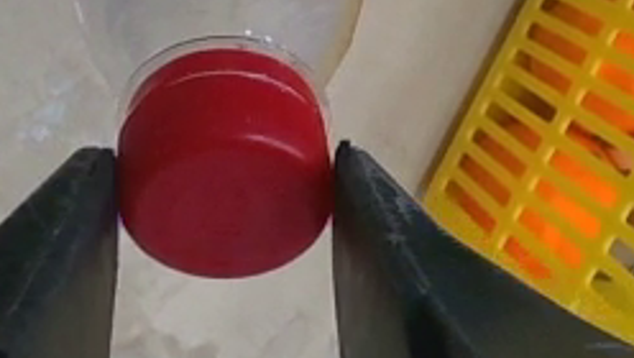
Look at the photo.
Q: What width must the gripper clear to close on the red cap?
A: 0.029 meters
